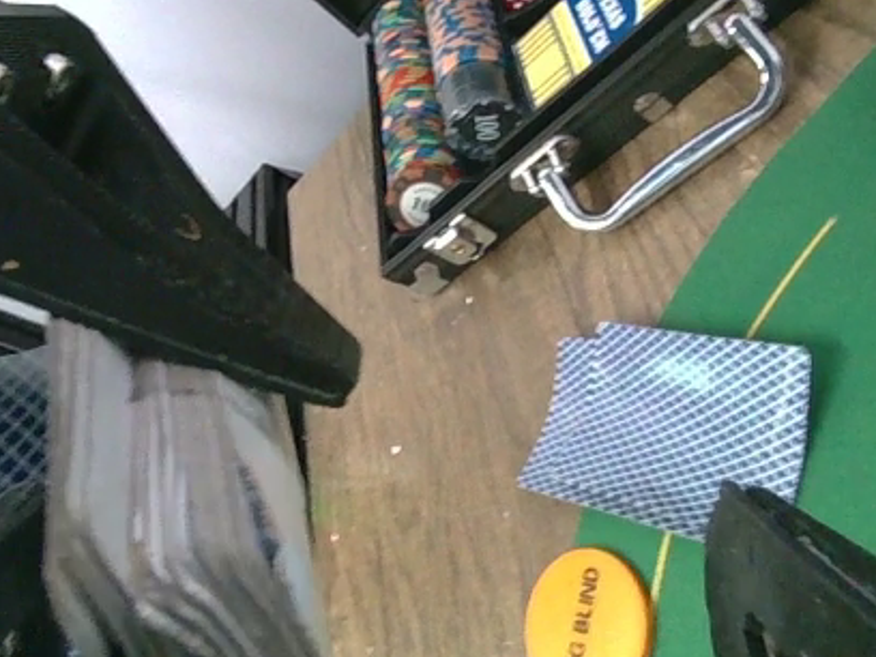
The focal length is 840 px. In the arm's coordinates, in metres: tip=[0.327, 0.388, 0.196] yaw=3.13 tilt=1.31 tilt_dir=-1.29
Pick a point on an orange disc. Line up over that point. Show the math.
Orange disc: at (589, 619)
Going straight down, the gripper lands at: (391, 536)
Offset right in the image ≈ -0.099 m (measured parallel to the ground, though from here the point appears right of the landing spot)
Offset up in the image ≈ 0.053 m (measured parallel to the ground, though from here the point appears below the landing spot)
Image right, in the arm's axes = (cos(yaw), sin(yaw)) = (cos(3.13), sin(3.13)) = (-1.000, 0.012)
Image up, in the arm's axes = (-sin(yaw), cos(yaw)) = (-0.012, -1.000)
Move = offset right * image right + offset up * image up = -0.099 * (-1.000, 0.012) + 0.053 * (-0.012, -1.000) = (0.098, -0.054) m
New position = tip + move = (0.327, 0.388) + (0.098, -0.054) = (0.425, 0.334) m
Length of the move = sqrt(0.098^2 + (-0.054)^2) = 0.112 m
Lined up before moving (within 0.02 m)? 0.112 >= 0.02, so no
